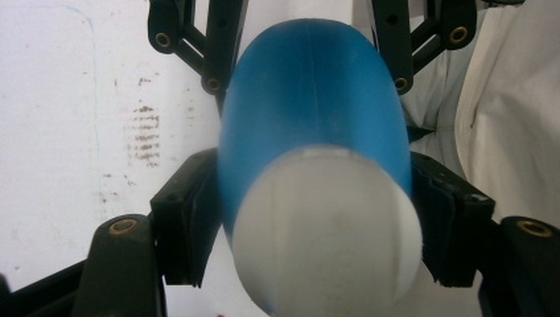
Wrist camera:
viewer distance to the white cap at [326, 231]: 5cm
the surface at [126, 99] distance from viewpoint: 34cm
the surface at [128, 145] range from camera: 35cm
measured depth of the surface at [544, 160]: 34cm
